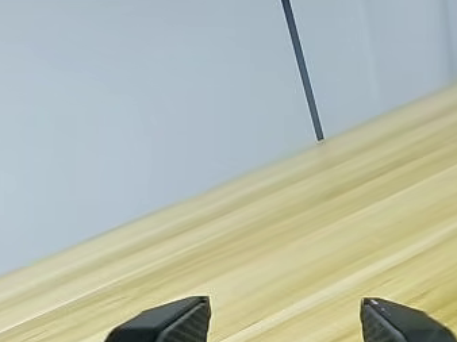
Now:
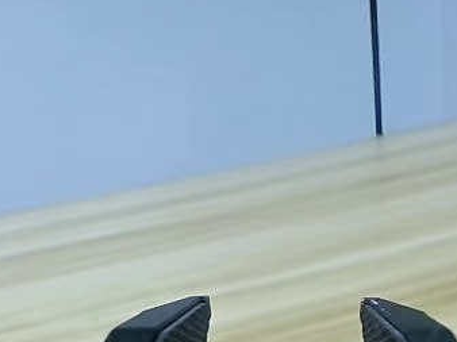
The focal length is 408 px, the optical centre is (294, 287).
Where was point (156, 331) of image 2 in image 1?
on the gripper
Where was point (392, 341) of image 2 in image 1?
on the gripper
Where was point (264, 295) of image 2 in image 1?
out of view
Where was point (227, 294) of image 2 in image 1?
out of view
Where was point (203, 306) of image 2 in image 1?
on the gripper
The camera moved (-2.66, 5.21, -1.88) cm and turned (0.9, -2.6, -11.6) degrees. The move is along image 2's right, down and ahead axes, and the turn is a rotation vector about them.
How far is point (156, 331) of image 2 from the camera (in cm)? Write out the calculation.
Match in image 1: it moves with the camera, so can't triangulate
Estimated depth ≈ 7.4 cm
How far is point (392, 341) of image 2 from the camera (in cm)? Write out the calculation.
Match in image 1: it moves with the camera, so can't triangulate
Estimated depth ≈ 7.6 cm
